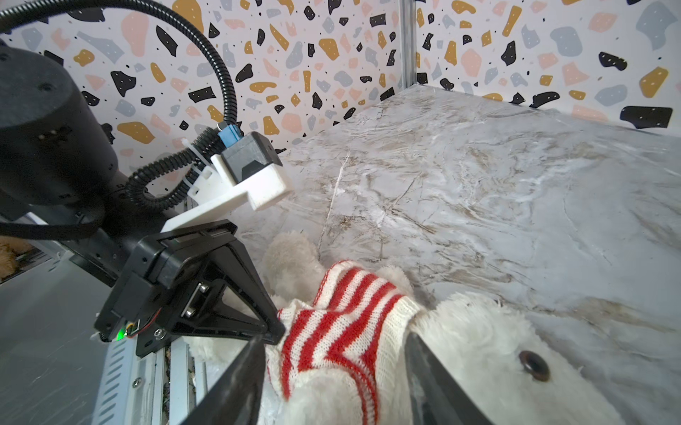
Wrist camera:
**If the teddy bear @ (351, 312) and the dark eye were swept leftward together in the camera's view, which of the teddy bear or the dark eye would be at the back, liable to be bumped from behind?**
the dark eye

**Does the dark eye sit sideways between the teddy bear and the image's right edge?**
yes

